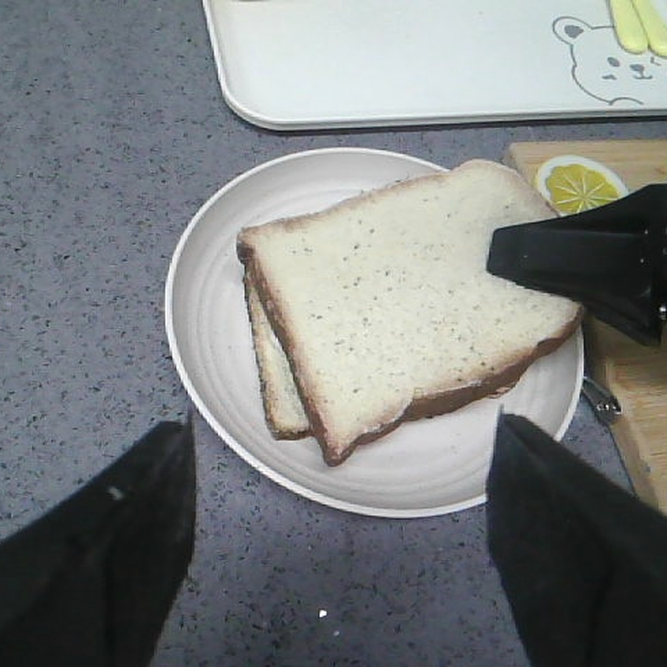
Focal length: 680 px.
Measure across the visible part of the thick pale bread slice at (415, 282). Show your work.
Real span ~ 11.2 cm
Endpoints: (377, 190), (466, 403)
Span in pixels = sqrt((466 - 377)**2 + (403 - 190)**2) = 231 px
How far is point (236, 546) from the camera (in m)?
0.28
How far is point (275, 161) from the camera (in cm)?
35.4
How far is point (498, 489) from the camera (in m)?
0.11
